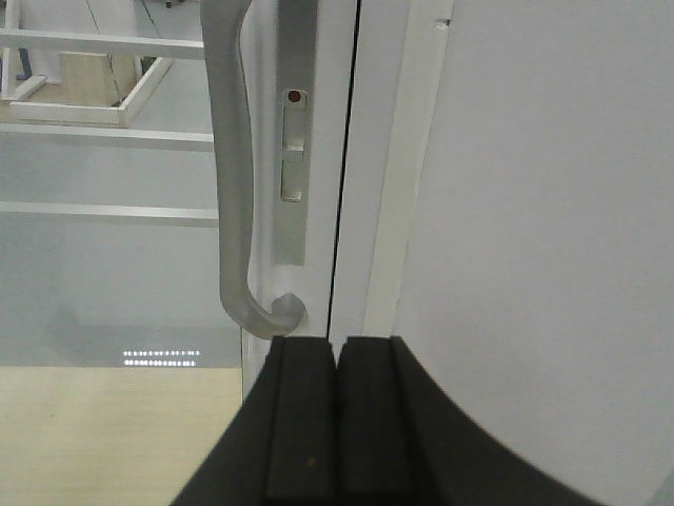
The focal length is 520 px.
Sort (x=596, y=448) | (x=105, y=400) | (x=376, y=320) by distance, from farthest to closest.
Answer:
1. (x=105, y=400)
2. (x=596, y=448)
3. (x=376, y=320)

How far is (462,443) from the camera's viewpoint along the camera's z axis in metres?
0.08

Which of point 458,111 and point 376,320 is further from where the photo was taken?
point 376,320

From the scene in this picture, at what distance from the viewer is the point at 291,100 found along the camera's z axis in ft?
1.19

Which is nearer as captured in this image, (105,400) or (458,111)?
(458,111)

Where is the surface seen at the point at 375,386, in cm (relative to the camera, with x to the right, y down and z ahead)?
(0.7, 2.7, 9.5)

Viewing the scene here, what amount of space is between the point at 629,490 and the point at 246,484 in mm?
754

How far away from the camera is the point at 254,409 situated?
0.09 meters

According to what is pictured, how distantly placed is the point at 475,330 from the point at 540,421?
0.623ft

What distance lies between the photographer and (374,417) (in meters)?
0.09

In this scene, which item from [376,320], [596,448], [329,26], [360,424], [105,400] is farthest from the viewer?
[105,400]

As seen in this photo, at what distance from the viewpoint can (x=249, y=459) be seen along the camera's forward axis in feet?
0.25

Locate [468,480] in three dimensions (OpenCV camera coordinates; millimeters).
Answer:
(17, 32, 68)

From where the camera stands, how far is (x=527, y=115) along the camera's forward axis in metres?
0.38

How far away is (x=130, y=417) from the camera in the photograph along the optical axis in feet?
3.94

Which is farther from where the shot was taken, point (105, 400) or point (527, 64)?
point (105, 400)

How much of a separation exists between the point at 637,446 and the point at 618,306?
8.90 inches

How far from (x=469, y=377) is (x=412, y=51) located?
1.112 feet

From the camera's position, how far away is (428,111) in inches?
14.89

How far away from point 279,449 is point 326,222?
1.112ft

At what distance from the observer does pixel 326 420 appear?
8.4 centimetres

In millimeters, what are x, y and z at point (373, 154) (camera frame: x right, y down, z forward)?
(28, -59, 383)

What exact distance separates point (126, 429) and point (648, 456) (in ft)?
3.32
